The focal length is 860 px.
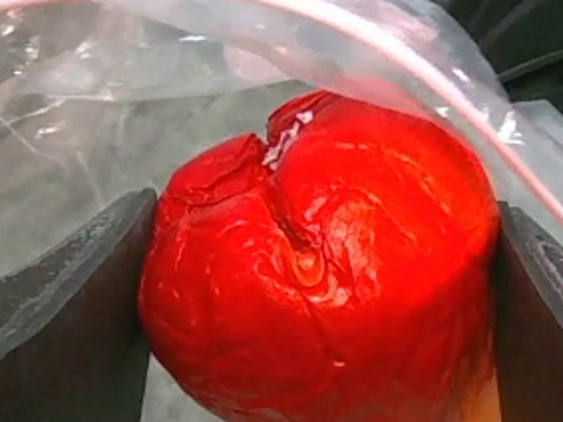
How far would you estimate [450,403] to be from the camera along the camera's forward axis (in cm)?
12.8

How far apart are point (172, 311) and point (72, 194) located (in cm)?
13.7

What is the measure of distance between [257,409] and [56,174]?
0.469 feet

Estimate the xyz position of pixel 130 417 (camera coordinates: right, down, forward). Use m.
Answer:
(-0.020, 0.028, 0.124)

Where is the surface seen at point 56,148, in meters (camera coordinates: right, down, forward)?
(-0.062, -0.018, 0.248)

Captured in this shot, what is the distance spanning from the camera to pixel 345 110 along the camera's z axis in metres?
0.131

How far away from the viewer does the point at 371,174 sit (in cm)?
12.2

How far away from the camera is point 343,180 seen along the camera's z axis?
0.399 ft

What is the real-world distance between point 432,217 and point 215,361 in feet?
0.117

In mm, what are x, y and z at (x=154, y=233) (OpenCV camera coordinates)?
(-18, 3, 131)

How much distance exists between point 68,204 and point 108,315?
0.470 feet

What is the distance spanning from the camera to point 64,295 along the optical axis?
0.333 ft

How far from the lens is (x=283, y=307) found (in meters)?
0.116

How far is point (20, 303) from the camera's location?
10.0cm

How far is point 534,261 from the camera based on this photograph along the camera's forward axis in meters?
0.110

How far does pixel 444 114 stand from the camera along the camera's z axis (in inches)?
5.34
